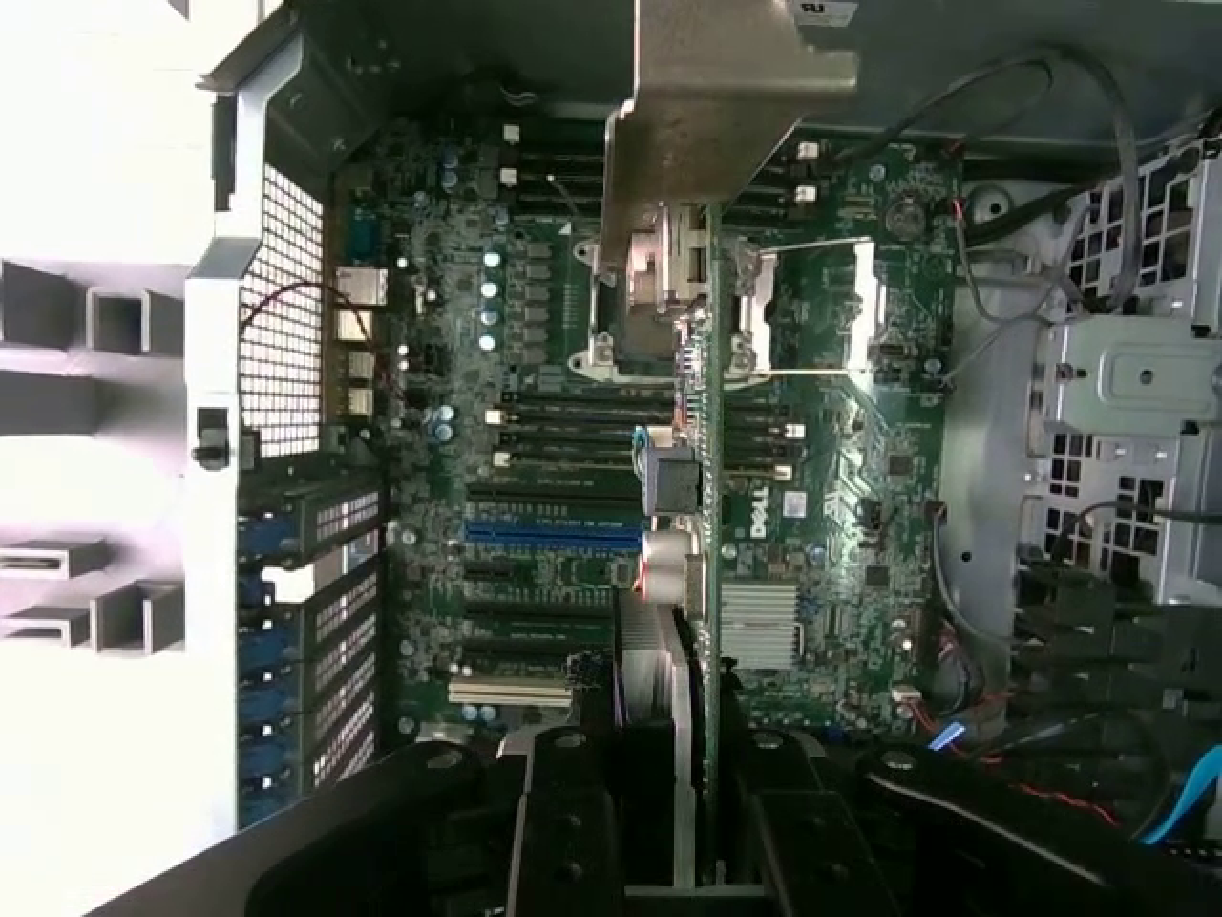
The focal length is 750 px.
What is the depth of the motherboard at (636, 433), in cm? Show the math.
True span ≈ 30.2 cm
Endpoints: (350, 426), (940, 442)
Span in pixels = √((940 - 350)² + (442 - 426)²) = 590 px
Depth = focal length × true span / span in pixels = 750 × 30.2 / 590 = 38.4 cm
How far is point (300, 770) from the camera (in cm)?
28.7
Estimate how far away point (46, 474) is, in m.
0.399
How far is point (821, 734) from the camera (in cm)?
39.8
